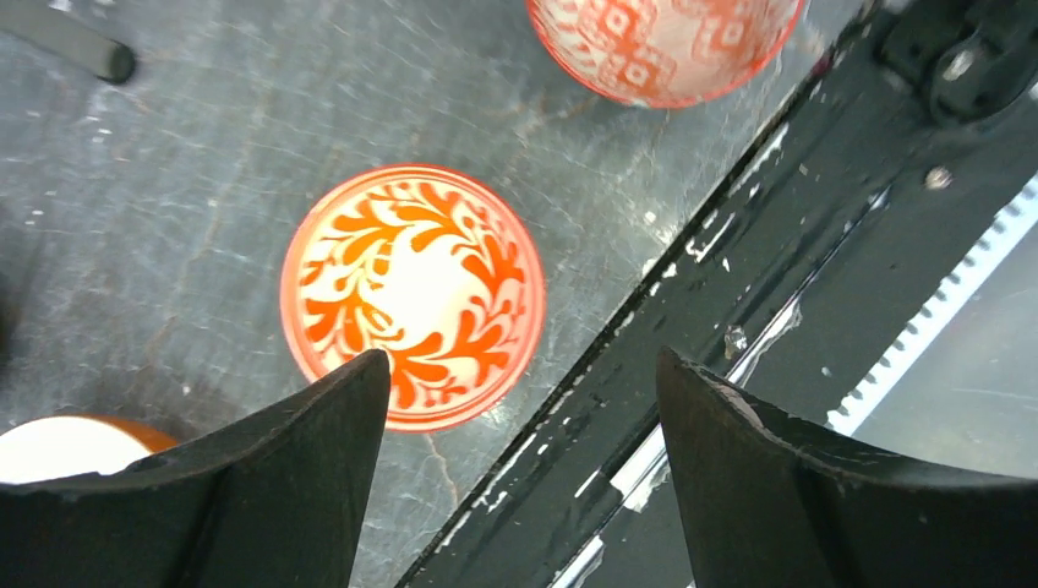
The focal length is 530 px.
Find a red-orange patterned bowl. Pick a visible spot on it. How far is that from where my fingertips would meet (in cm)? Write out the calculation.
Where the fingertips would meet: pixel (520, 362), depth ≈ 14.9 cm
Red-orange patterned bowl: pixel (661, 54), depth ≈ 20.7 cm
Ahead = object depth − fingertip depth = 20.7 − 14.9 = 5.8 cm
Right of the fingertips ≈ 5.5 cm
Down from the fingertips ≈ -11.4 cm
Straight-line distance = √(ahead² + right² + down²) = √(5.8² + 5.5² + (-11.4)²) = 13.9 cm
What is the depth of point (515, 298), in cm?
24.9
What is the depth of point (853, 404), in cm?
26.9
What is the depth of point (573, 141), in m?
0.278
